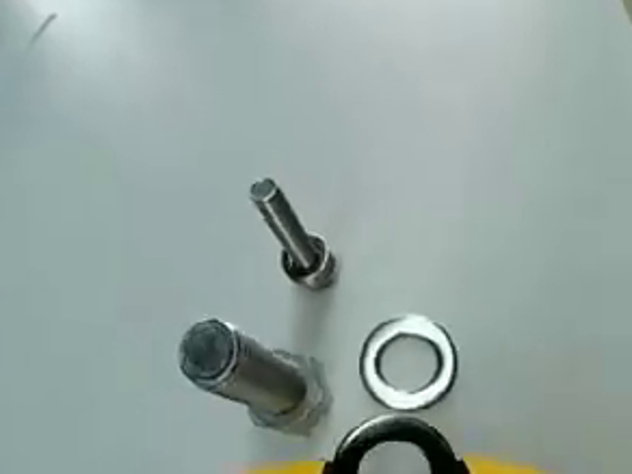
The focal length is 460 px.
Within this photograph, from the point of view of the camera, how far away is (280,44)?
0.900 ft

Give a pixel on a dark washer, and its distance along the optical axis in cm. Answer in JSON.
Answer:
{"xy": [395, 472], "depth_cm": 14.8}

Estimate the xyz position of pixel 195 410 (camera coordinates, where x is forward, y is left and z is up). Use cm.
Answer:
(17.9, 5.2, -7.1)

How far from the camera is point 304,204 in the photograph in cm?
21.0

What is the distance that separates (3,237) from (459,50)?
32.1cm

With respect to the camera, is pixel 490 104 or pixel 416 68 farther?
pixel 416 68

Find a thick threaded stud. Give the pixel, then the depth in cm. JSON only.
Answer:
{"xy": [245, 369], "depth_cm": 11.8}

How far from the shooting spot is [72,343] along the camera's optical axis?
212 mm

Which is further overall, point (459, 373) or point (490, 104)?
point (490, 104)

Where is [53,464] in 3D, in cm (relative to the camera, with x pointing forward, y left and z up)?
(18.4, 13.9, -11.0)

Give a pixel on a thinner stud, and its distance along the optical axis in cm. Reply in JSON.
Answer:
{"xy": [293, 234], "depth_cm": 15.8}

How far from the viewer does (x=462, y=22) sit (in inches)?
9.68

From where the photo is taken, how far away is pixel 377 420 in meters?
0.127

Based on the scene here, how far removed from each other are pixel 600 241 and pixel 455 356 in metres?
0.080

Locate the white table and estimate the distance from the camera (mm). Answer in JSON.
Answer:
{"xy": [403, 59], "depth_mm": 240}

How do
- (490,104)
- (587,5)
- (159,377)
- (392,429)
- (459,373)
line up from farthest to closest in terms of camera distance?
1. (587,5)
2. (490,104)
3. (159,377)
4. (459,373)
5. (392,429)

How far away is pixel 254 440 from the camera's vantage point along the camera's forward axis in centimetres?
16.7

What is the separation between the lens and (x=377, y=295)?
181 mm

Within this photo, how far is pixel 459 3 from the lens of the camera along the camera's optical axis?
256 mm

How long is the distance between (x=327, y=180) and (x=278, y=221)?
0.071m

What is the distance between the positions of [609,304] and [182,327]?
0.182 meters
